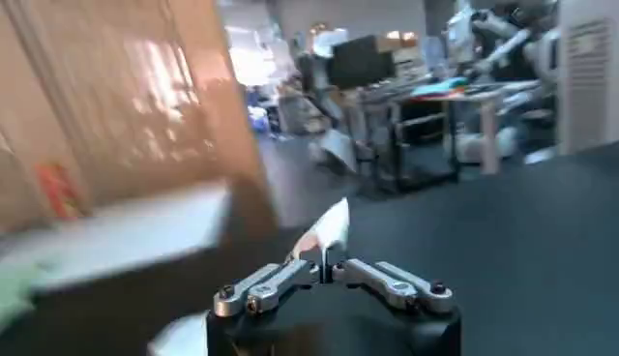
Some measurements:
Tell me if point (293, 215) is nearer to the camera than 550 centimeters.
yep

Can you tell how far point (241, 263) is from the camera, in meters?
Its depth is about 0.560 meters.

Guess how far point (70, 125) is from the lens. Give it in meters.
The depth is 1.224 meters.

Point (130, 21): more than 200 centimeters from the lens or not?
nope

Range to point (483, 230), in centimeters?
The camera is 48.6 centimeters from point (483, 230).

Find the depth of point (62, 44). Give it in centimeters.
Point (62, 44) sits about 114.8 centimeters away.

